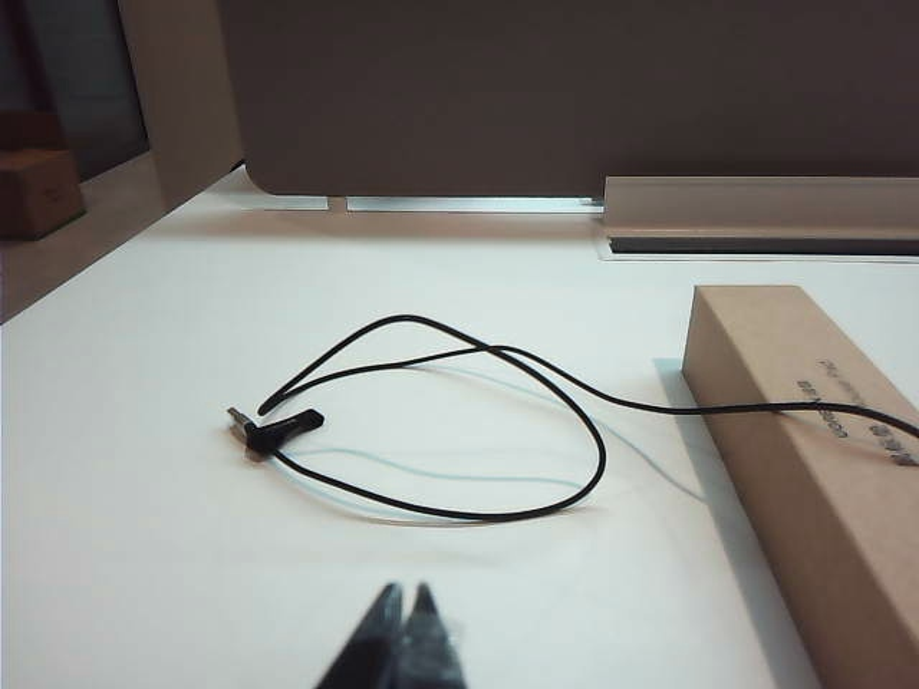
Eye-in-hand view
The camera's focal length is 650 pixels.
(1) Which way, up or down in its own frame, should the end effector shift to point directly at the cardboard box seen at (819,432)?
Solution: down
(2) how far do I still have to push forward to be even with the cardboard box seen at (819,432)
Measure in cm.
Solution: ~16.7cm
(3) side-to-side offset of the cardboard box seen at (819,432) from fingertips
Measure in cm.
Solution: 15.8cm right
